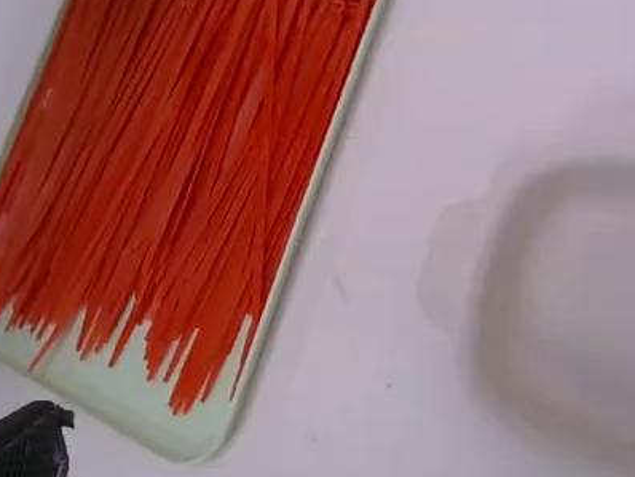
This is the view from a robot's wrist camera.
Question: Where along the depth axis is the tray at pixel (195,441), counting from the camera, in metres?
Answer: 0.379 metres.

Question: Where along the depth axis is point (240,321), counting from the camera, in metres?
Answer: 0.378 metres.

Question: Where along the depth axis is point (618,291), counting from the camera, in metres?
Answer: 0.295 metres.

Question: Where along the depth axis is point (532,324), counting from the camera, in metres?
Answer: 0.310 metres.

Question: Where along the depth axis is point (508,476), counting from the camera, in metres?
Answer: 0.305 metres.

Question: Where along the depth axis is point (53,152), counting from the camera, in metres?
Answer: 0.461 metres.

